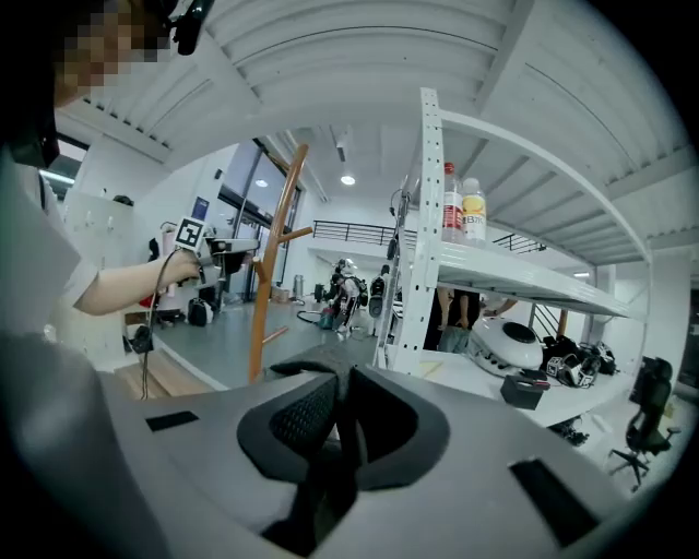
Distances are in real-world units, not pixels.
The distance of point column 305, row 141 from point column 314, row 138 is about 11.2 inches.
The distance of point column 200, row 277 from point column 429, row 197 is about 21.4 inches.
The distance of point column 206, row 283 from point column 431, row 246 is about 19.7 inches.
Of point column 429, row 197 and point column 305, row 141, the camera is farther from point column 305, row 141.
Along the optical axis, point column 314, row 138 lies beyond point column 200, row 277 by 122.4 inches.
